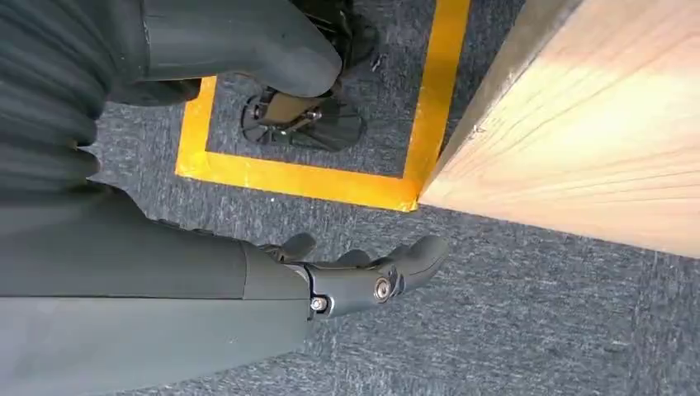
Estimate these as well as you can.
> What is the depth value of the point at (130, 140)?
67.0 centimetres
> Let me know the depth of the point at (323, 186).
62.8 centimetres
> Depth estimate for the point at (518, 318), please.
58.9 centimetres
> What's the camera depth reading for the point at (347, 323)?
62.0 centimetres
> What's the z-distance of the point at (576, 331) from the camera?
57.8 centimetres
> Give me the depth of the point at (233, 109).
65.1 centimetres
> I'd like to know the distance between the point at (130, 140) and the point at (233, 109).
20.9 centimetres
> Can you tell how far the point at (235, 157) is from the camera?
64.6 centimetres
